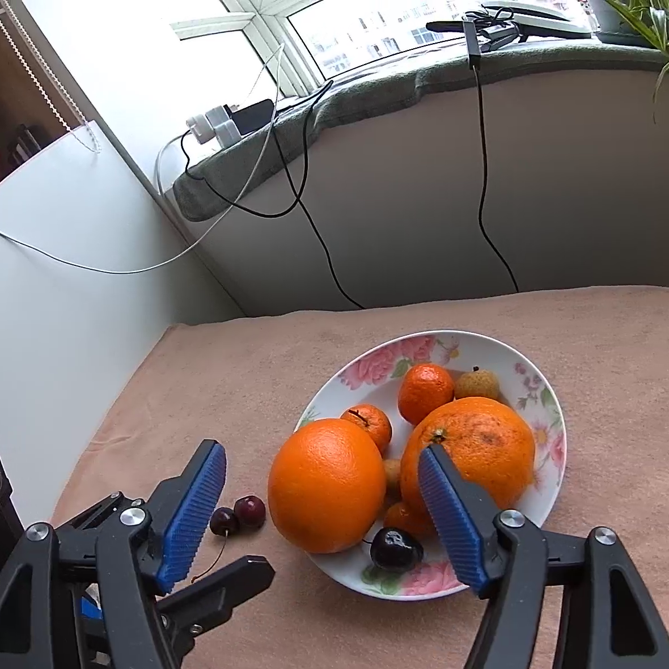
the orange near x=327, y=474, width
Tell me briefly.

My estimate is 6.0 cm.

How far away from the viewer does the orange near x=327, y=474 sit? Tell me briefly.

About 15.7 cm from the camera.

